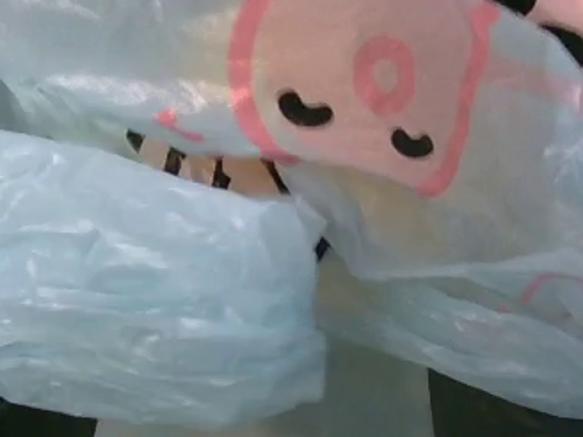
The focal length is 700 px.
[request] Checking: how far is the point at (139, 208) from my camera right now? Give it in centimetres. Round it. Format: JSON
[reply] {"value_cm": 10}
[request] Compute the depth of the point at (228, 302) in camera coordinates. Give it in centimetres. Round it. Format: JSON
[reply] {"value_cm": 9}
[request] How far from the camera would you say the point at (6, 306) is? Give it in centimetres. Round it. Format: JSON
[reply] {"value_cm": 10}
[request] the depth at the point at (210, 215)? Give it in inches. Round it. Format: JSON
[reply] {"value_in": 4}
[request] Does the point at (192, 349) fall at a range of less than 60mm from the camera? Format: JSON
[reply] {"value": false}
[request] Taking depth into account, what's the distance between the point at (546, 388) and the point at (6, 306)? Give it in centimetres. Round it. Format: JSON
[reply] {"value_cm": 7}
